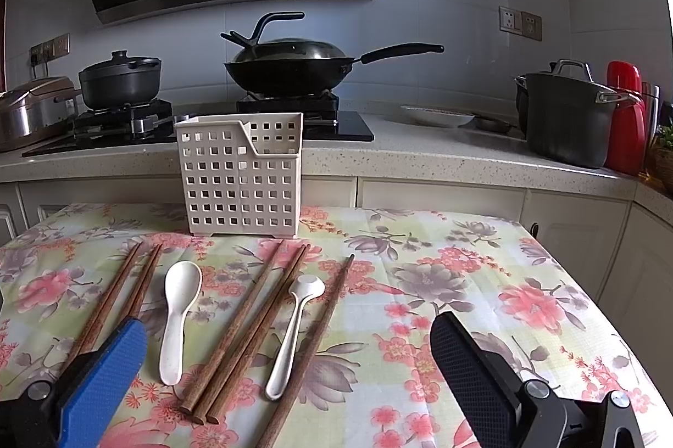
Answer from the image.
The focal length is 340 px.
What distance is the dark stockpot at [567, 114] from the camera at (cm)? Maybe 41.4 cm.
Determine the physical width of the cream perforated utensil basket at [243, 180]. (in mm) Around 145 mm across.
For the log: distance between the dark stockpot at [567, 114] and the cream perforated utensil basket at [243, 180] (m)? Looks like 0.552 m.
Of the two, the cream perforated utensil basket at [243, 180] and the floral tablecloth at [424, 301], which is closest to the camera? The floral tablecloth is closest.
